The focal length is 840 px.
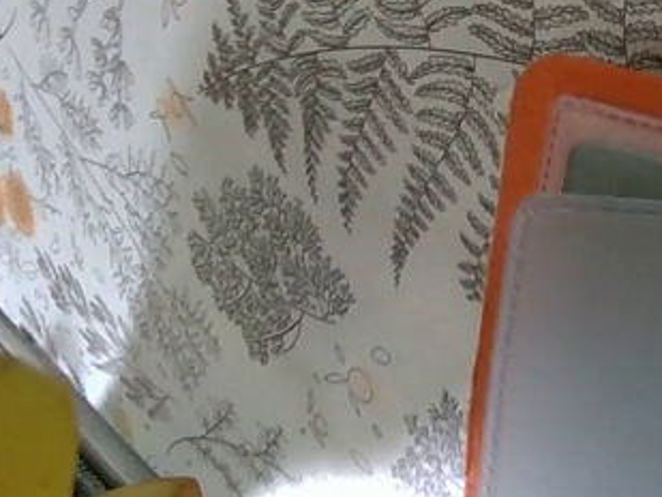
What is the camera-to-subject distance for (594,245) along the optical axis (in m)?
0.098

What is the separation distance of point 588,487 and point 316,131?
0.110 meters

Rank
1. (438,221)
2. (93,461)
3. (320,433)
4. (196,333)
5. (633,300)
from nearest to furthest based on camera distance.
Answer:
(633,300), (438,221), (320,433), (196,333), (93,461)

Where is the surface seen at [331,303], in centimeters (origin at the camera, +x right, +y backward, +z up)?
(0.1, -20.9, -1.3)

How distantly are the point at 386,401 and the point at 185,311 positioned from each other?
96mm

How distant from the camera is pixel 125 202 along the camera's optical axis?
28.8cm

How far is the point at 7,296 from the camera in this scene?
16.65 inches

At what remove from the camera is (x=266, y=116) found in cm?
20.9

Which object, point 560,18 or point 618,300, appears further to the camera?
point 560,18

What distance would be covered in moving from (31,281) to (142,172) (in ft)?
0.472

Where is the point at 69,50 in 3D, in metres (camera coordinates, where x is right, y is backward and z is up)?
(-0.087, -0.292, 0.067)

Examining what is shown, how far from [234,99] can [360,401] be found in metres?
0.083

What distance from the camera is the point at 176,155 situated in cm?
25.2

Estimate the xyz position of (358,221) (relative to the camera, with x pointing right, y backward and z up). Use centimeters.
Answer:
(0.7, -19.0, 0.6)

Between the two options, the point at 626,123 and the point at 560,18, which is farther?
the point at 560,18

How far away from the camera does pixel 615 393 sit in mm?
104

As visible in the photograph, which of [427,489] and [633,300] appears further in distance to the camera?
[427,489]

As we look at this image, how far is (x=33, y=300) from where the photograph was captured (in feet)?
1.294

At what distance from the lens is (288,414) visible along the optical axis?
9.48 inches

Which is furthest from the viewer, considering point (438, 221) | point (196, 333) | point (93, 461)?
point (93, 461)

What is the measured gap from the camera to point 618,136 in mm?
111

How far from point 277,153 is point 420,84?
0.184 feet

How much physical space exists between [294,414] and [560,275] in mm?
148
